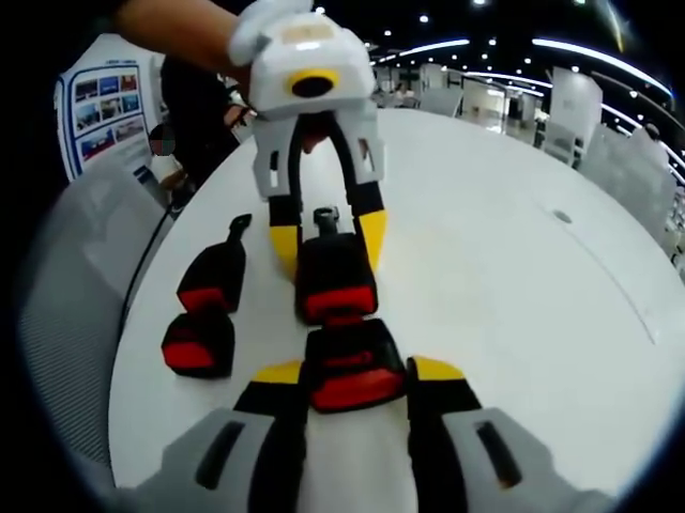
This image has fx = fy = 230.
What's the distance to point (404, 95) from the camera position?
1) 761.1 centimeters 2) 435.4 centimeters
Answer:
2)
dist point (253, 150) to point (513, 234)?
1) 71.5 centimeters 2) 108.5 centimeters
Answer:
1)
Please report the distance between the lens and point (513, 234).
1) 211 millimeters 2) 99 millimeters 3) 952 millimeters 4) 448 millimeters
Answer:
1)
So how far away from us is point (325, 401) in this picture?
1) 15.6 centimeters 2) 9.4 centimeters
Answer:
2)
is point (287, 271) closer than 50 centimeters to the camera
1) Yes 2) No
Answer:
1)
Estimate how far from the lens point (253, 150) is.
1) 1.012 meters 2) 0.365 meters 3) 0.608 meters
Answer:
3)
